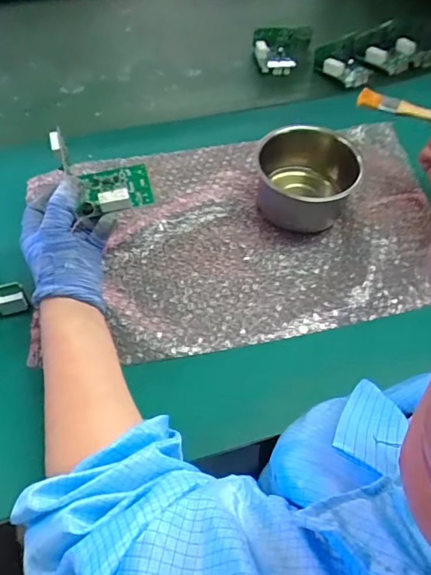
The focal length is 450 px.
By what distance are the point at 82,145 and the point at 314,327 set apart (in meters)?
0.389

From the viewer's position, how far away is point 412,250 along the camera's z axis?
20.81 inches

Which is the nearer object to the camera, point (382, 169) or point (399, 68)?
point (382, 169)

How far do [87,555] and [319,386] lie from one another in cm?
25.6

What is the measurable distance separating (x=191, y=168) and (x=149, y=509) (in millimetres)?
441

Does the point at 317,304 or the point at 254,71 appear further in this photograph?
the point at 254,71

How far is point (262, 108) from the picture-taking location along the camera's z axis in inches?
27.86

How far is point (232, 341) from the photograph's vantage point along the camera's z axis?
46.1cm

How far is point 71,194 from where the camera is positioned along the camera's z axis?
413mm

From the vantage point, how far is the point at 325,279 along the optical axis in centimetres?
50.9

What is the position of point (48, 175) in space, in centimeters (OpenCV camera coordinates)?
(-21.2, -14.2, 56.8)

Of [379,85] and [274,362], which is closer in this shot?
[274,362]

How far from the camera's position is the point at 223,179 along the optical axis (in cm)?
59.0

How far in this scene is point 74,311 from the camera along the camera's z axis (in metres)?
0.390

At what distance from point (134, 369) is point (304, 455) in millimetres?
198

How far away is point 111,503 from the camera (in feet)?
0.976

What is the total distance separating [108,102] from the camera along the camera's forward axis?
671 millimetres

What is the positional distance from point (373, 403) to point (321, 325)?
0.189 m

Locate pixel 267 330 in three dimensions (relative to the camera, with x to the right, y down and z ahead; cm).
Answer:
(5.5, 4.5, 46.8)

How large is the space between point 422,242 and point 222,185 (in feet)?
0.841

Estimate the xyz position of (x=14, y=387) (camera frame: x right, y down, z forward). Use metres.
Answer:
(-0.207, 0.103, 0.461)

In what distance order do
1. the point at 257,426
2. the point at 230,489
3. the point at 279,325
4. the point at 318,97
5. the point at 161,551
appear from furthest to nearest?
the point at 318,97
the point at 279,325
the point at 257,426
the point at 230,489
the point at 161,551

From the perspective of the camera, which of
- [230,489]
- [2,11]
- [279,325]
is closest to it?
[230,489]
